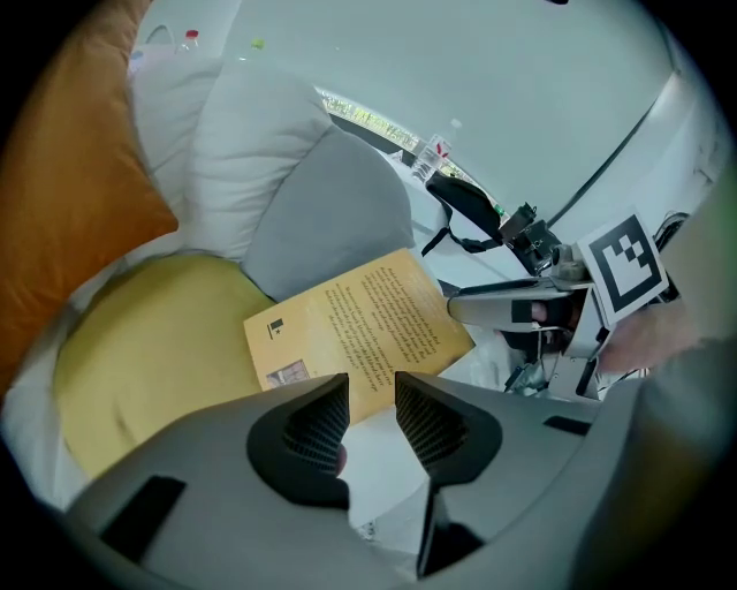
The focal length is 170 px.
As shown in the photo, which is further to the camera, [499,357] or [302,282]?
[499,357]

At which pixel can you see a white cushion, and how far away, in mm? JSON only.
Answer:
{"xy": [248, 150], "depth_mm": 178}

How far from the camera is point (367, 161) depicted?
9.88 inches

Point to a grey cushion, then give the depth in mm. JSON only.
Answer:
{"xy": [329, 207], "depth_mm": 242}

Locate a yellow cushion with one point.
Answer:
(150, 347)

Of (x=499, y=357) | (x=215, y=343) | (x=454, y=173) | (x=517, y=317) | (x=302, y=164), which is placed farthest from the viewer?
(x=499, y=357)

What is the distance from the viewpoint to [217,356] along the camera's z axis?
163 mm

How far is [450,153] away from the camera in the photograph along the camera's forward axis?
1.750 ft

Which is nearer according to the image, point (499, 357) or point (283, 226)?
point (283, 226)

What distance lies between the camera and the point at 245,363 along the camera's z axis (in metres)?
0.18

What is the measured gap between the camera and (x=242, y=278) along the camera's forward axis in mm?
251

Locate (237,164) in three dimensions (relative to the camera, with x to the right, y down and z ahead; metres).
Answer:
(-0.194, -0.185, 0.181)

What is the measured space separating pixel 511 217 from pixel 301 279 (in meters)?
0.93

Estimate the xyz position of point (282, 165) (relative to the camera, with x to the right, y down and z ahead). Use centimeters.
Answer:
(-13.8, -19.5, 21.7)

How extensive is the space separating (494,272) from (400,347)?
81.6cm

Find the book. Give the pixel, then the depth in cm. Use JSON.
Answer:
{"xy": [364, 328], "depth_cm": 19.3}

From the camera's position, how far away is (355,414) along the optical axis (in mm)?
153

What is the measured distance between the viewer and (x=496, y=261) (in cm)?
70.2

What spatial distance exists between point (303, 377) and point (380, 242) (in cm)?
21.3

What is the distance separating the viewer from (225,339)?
0.18 metres

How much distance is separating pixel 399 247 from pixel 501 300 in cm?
19.1
